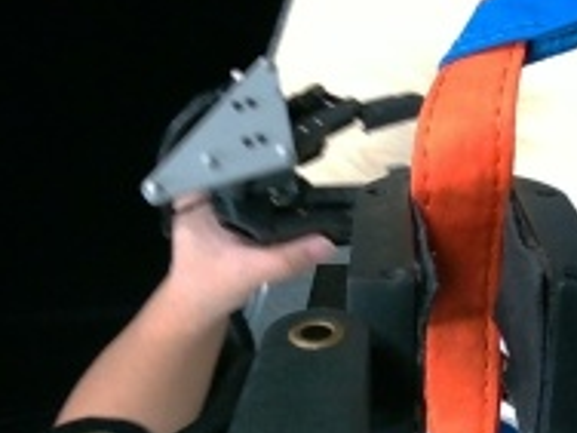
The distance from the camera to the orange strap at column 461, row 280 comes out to 0.11 meters.
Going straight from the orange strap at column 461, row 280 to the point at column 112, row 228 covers 1.48 meters.
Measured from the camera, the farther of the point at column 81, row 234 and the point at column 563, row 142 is the point at column 81, row 234.
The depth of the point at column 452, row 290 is 0.11 meters.
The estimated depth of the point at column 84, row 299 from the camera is 1.64 meters.
